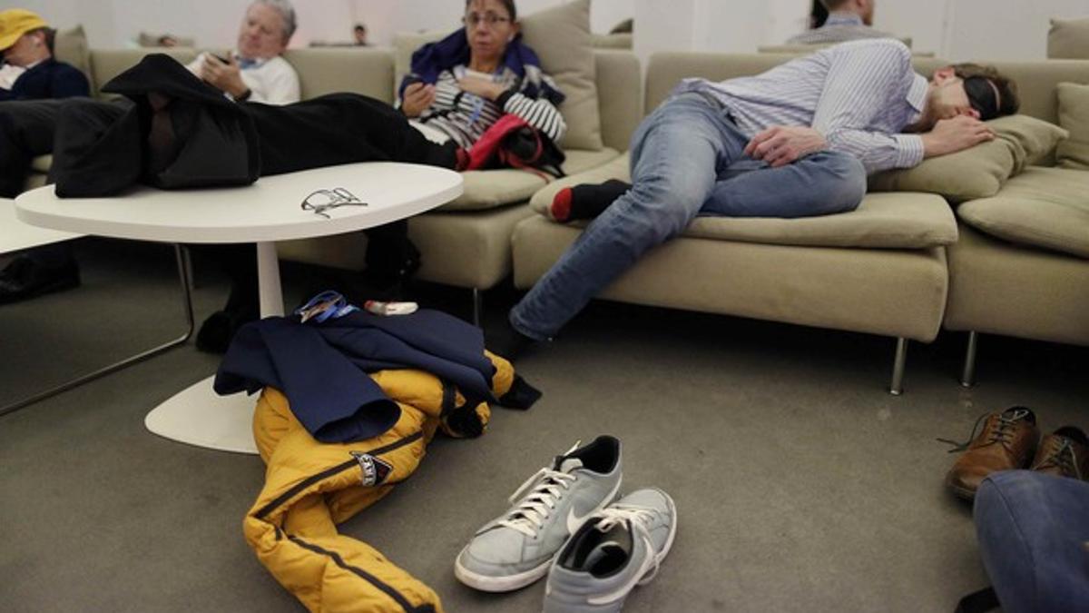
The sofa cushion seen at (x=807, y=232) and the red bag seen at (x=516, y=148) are seventy-eight centimetres apart.
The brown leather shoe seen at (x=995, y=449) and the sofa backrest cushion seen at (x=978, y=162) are seventy-three centimetres apart.
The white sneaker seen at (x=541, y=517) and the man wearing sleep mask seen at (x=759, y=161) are one hundred seven centimetres apart.
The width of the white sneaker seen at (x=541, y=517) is eleven centimetres.
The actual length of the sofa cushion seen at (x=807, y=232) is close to eighty-two centimetres.
